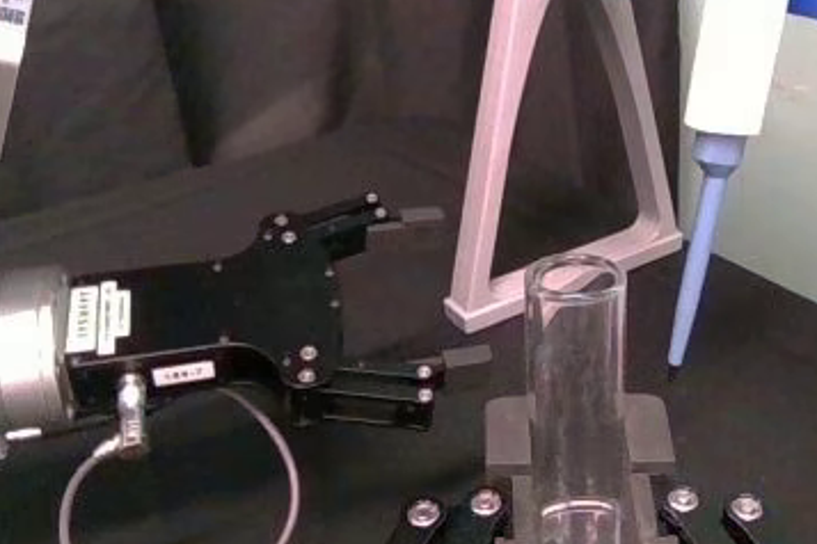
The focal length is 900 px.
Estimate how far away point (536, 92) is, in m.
0.927
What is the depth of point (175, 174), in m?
0.741
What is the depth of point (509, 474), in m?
0.145
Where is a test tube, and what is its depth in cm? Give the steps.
Location: (577, 309)
Edges: (531, 432), (622, 430)
Apparent size = sqrt((622 - 531)^2 + (432 - 430)^2) = 91 px
Actual size: about 1.5 cm
Distance = focal length * actual size / apparent size = 900 * 1.5 / 91 = 14.8 cm
